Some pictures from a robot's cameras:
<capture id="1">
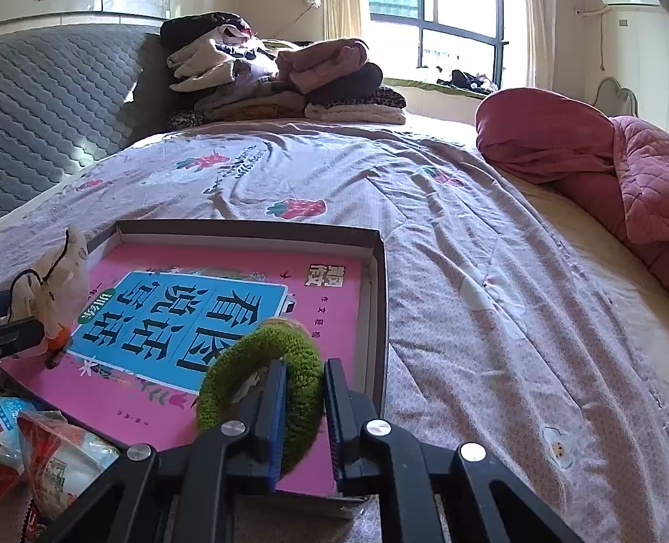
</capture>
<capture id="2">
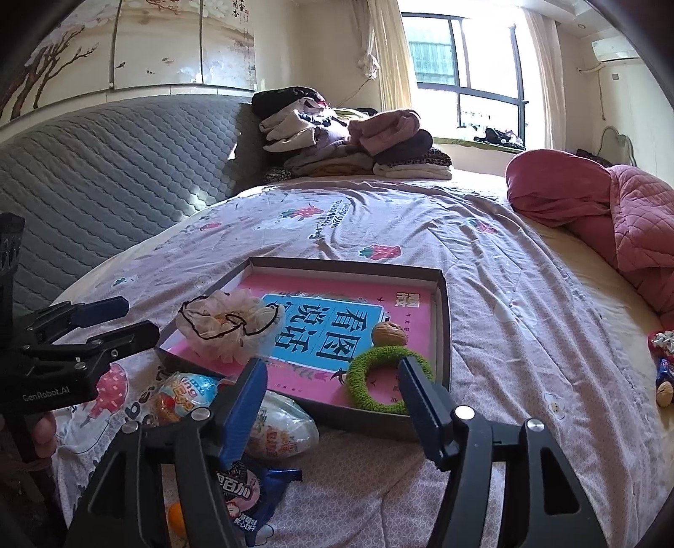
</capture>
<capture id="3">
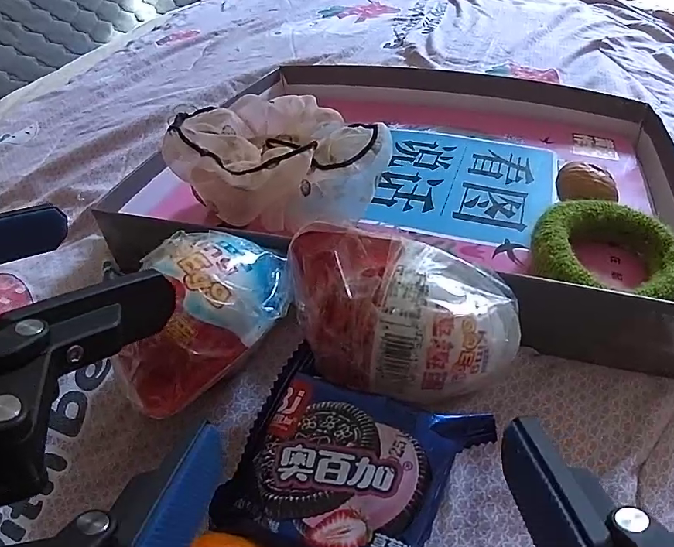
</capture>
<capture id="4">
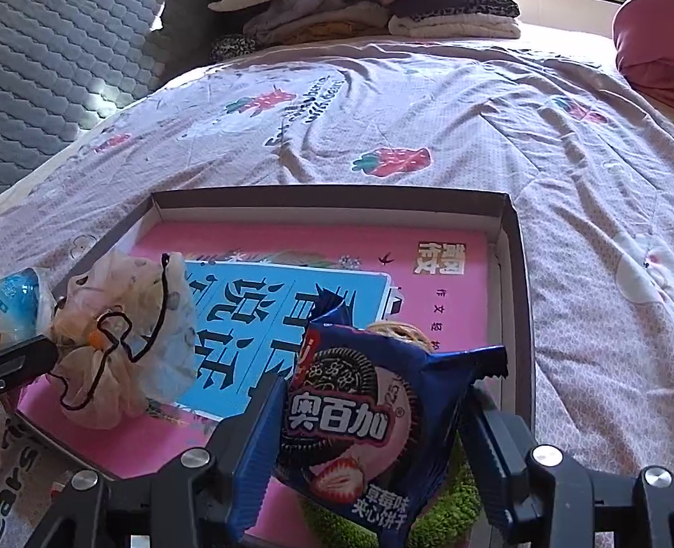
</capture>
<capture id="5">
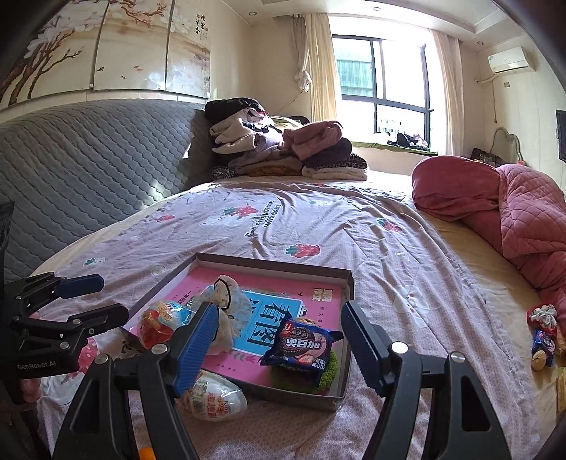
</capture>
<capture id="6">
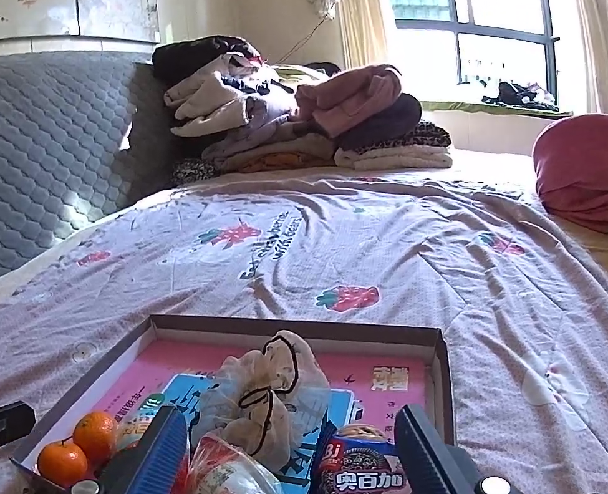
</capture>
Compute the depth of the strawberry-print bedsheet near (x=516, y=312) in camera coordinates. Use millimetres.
372 mm.
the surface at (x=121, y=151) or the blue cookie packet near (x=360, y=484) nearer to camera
The blue cookie packet near (x=360, y=484).
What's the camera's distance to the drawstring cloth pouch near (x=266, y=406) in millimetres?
228 mm.
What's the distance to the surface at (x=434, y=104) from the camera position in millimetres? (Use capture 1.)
2385 mm.
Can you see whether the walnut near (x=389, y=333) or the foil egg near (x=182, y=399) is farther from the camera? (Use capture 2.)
The walnut.
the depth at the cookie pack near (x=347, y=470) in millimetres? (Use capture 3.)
121 mm.
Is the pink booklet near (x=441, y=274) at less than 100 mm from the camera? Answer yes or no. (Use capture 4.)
No.
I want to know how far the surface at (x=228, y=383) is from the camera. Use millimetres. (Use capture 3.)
175 mm.
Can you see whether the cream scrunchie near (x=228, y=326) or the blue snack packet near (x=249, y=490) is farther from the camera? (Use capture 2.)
The cream scrunchie.
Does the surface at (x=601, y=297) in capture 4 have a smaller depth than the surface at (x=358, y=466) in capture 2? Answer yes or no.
No.
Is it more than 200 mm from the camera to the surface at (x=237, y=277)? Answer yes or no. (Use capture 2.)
Yes.
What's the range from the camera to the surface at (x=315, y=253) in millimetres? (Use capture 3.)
149 mm.
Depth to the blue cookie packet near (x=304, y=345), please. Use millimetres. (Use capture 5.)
199 mm.
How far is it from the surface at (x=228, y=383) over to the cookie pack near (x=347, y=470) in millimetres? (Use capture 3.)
70 mm.
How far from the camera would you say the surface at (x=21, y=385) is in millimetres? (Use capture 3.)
78 mm.
